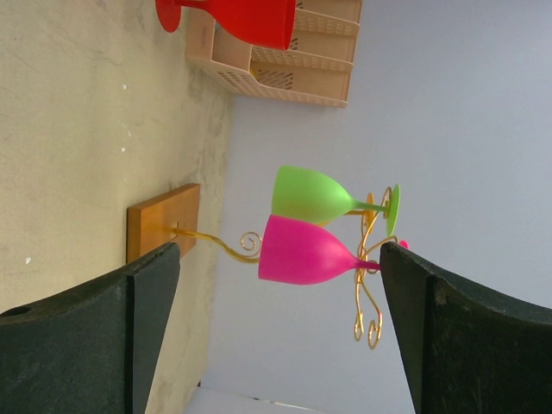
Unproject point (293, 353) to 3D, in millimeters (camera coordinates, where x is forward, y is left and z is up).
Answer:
(927, -33, -389)

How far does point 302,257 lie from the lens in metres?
0.386

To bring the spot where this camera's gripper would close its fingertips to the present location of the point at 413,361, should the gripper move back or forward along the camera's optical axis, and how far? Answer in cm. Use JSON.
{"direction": "back", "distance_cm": 3.7}

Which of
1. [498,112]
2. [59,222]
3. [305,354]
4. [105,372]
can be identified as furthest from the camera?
[305,354]

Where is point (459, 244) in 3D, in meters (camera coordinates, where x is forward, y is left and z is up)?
(0.840, -0.443, -0.082)

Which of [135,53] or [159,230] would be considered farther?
[159,230]

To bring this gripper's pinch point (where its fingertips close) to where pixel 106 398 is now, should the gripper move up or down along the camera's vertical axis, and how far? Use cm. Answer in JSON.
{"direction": "down", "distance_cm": 3.3}

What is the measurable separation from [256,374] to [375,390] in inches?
12.98

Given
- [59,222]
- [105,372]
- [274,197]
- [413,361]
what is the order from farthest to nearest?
1. [274,197]
2. [59,222]
3. [413,361]
4. [105,372]

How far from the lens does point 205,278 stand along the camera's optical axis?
2.734 feet

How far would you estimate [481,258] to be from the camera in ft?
2.752

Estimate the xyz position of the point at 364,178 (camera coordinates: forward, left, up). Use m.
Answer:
(0.842, -0.205, 0.083)

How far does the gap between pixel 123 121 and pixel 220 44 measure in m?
0.266

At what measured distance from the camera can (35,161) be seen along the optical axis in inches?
10.99

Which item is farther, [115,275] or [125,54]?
[125,54]

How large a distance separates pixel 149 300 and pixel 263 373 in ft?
3.071

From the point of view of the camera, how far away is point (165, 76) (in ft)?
1.551

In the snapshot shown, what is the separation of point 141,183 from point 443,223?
0.708m

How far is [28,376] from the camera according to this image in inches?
2.44

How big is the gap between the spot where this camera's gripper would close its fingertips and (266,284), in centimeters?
78.1

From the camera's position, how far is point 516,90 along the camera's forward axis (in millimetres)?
773

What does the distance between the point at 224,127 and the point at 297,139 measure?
0.599ft

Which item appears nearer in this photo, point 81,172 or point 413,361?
point 413,361

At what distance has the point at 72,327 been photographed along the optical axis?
0.073 meters

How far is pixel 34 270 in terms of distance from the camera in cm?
29.6

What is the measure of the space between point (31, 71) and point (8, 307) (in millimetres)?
191

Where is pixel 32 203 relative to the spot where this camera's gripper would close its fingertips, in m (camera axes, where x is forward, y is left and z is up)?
(0.132, 0.209, 0.023)
